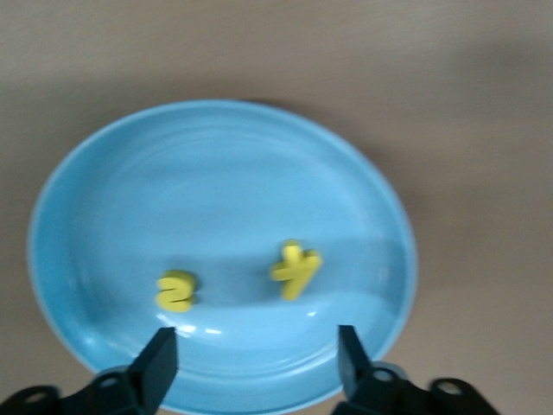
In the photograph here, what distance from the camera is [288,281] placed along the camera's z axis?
0.191 metres

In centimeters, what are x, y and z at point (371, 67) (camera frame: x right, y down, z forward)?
(4.3, -6.6, 15.4)

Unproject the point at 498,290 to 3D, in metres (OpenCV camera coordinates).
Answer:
(0.137, 0.049, 0.207)

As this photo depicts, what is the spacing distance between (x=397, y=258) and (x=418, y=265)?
3.4 cm

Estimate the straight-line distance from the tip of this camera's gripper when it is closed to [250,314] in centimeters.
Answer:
4.0

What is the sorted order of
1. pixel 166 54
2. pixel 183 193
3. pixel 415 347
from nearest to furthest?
1. pixel 166 54
2. pixel 183 193
3. pixel 415 347

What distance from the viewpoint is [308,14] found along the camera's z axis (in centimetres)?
14.4

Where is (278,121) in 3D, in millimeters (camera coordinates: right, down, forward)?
(0, -39, 147)

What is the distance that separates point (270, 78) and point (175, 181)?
0.224 ft

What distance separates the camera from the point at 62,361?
22.7 cm

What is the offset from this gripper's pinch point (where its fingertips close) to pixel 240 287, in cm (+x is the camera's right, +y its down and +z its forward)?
(-1.2, -1.8, 3.2)

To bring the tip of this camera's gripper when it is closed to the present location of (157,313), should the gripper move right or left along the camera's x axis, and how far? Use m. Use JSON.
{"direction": "left", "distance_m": 0.063}

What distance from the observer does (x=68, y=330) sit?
18.6 cm

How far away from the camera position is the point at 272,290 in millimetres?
197

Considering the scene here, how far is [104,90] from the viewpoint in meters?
0.156

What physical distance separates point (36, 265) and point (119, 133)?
83 millimetres

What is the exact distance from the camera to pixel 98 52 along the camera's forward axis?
0.150 meters

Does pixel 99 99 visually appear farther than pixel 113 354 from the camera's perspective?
No

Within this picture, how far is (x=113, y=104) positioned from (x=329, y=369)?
193mm

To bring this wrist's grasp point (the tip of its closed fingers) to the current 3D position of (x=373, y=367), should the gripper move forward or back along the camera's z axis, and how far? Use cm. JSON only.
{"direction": "back", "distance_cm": 4.8}

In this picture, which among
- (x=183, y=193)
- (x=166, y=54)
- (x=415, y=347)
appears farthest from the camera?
(x=415, y=347)

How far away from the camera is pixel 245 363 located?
0.217m

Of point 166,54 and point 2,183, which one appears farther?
point 2,183

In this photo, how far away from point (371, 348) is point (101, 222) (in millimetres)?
166

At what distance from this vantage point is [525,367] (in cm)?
23.4

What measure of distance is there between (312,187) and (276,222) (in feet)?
0.090
